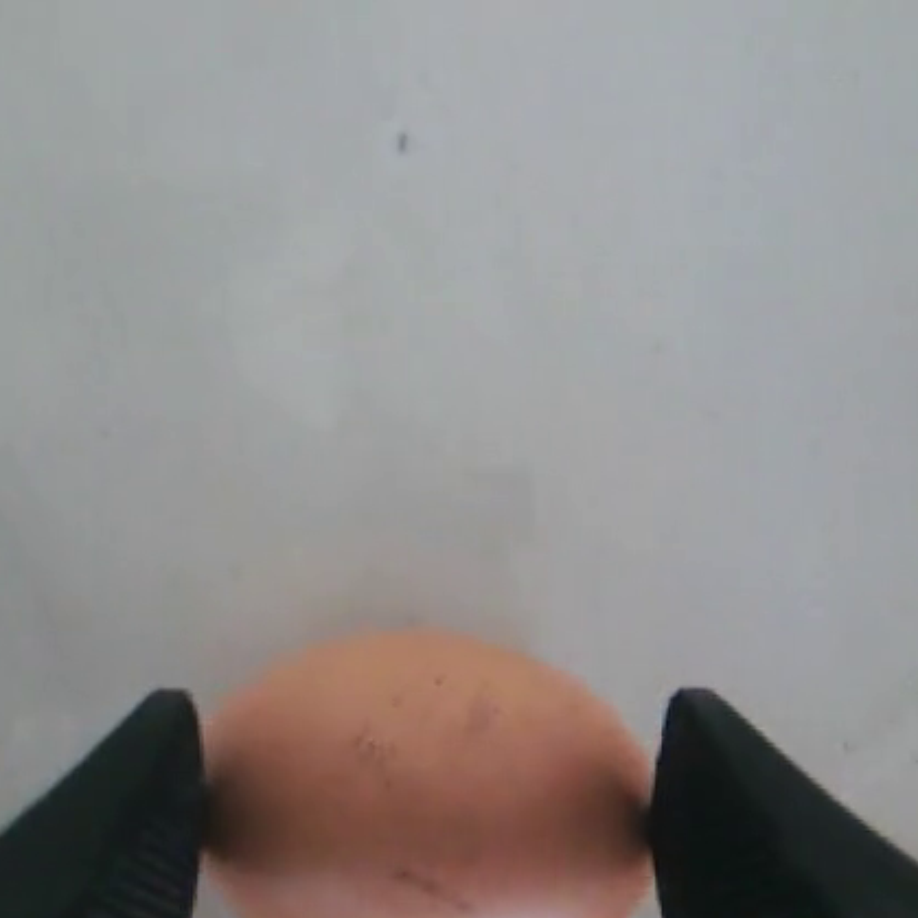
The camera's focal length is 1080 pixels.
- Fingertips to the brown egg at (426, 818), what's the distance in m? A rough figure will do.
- 0.01 m
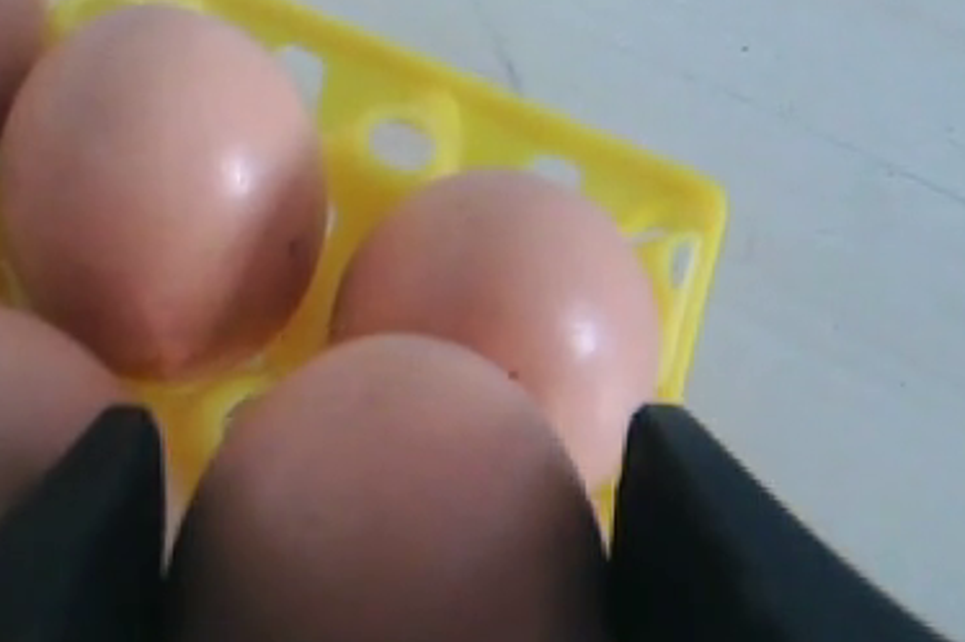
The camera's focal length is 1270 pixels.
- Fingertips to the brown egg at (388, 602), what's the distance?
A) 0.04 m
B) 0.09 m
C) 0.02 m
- C
